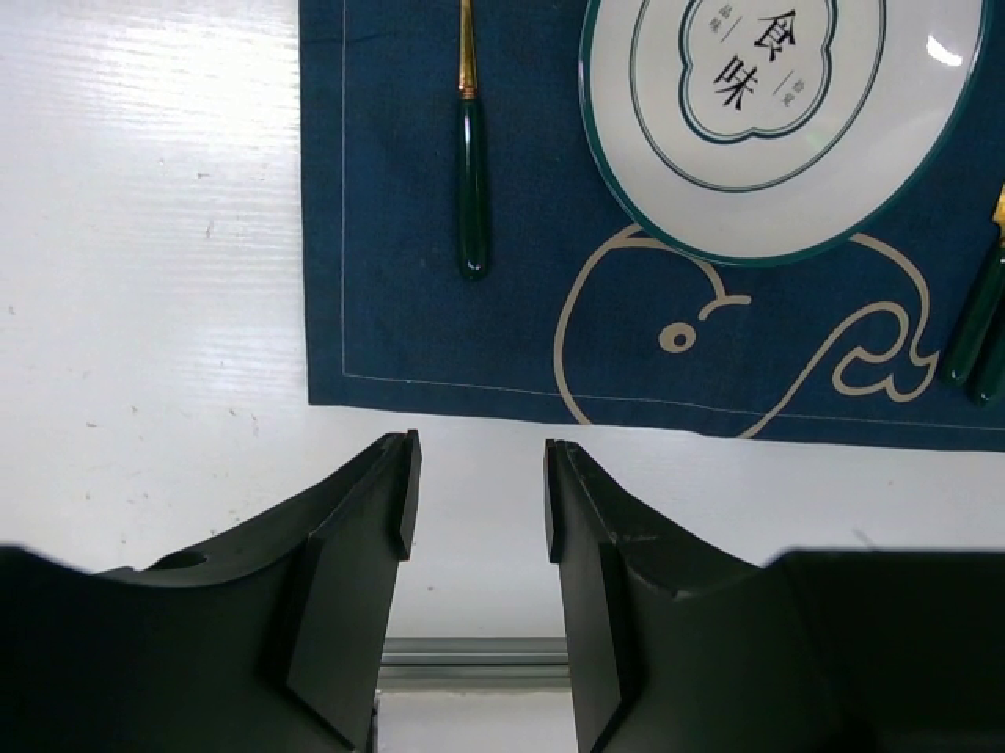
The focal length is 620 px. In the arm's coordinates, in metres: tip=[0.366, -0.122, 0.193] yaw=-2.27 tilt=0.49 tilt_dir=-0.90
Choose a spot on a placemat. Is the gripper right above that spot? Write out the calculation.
Placemat: pixel (594, 325)
Spot straight below the gripper: (456, 277)
Offset right in the image ≈ 0.072 m
Offset up in the image ≈ -0.027 m
Image right, in the arm's axes = (cos(yaw), sin(yaw)) = (cos(-2.27), sin(-2.27)) = (-0.644, -0.765)
Image up, in the arm's axes = (-sin(yaw), cos(yaw)) = (0.765, -0.644)
Move = offset right · image right + offset up · image up = 0.072 · (-0.644, -0.765) + (-0.027) · (0.765, -0.644) = (-0.067, -0.038) m
Goal = tip + move = (0.366, -0.122) + (-0.067, -0.038) = (0.299, -0.160) m
Length of the move = √((-0.067)² + (-0.038)²) = 0.077 m
Lined up (within 0.02 m)? 0.077 ≥ 0.02, so no
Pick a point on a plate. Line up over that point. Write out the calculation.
Plate: pixel (756, 126)
Spot straight below the gripper: (456, 277)
Offset right in the image ≈ 0.142 m
Offset up in the image ≈ 0.072 m
Image right, in the arm's axes = (cos(yaw), sin(yaw)) = (cos(-2.27), sin(-2.27)) = (-0.644, -0.765)
Image up, in the arm's axes = (-sin(yaw), cos(yaw)) = (0.765, -0.644)
Move = offset right · image right + offset up · image up = 0.142 · (-0.644, -0.765) + 0.072 · (0.765, -0.644) = (-0.036, -0.155) m
Goal = tip + move = (0.366, -0.122) + (-0.036, -0.155) = (0.330, -0.277) m
Length of the move = √((-0.036)² + (-0.155)²) = 0.159 m
Lined up already (within 0.02 m)? 0.159 ≥ 0.02, so no
